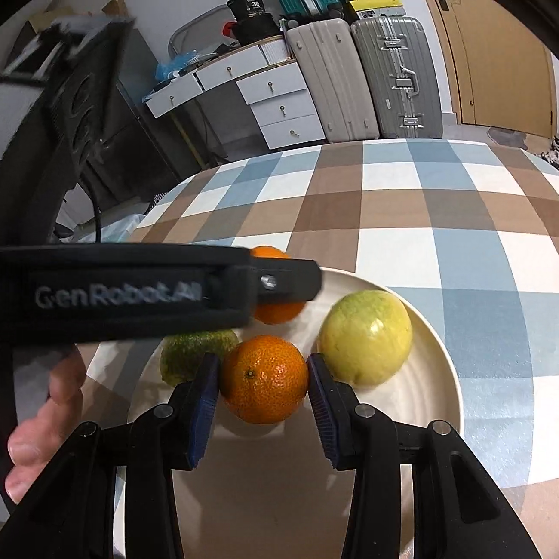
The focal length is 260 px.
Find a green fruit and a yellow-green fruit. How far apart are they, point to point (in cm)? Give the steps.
Green fruit: pixel (190, 354), depth ≈ 15.2 cm
Yellow-green fruit: pixel (366, 337), depth ≈ 11.5 cm
Offset in the image plane ≈ 9.3 cm
Depth offset = 15.2 - 11.5 = 3.7 cm
Straight-line distance = sqrt(offset in the image plane^2 + depth offset^2) = sqrt(9.3^2 + 3.7^2) = 10.0 cm
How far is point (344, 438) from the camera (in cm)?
6.8
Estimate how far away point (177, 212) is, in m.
0.419
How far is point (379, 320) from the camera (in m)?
0.116
